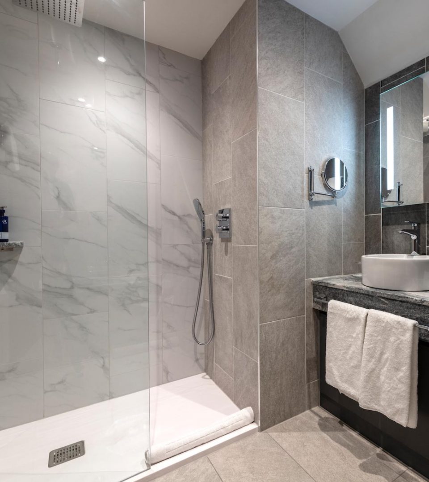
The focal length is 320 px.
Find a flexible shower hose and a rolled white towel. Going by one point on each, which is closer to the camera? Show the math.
Flexible shower hose: pixel (210, 291), depth ≈ 225.3 cm
Rolled white towel: pixel (202, 435), depth ≈ 166.7 cm
Comparison: 166.7 < 225.3
Closer: rolled white towel
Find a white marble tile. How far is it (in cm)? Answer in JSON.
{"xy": [73, 158], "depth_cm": 156.0}
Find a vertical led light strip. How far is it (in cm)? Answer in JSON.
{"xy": [390, 147], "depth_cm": 201.6}
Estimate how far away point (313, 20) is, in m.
1.901
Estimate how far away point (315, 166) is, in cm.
192.1
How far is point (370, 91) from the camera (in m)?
2.146
